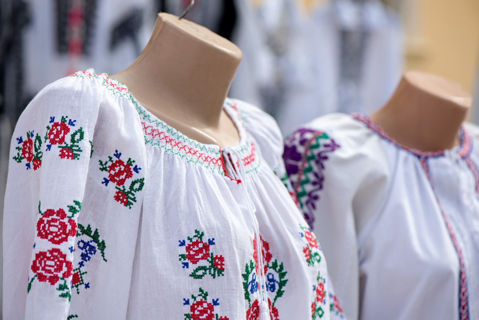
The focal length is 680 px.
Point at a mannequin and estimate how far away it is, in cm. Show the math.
Location: (186, 79)
Edge pixels: (158, 14), (223, 146)
Size in the image = √((223 − 158)² + (146 − 14)²) = 147 px
True size ≈ 19.0 cm
Depth = focal length × true size / size in the image = 680 × 19.0 / 147 = 87.9 cm
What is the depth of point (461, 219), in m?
1.11
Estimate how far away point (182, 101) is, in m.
0.88
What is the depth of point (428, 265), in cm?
102.8
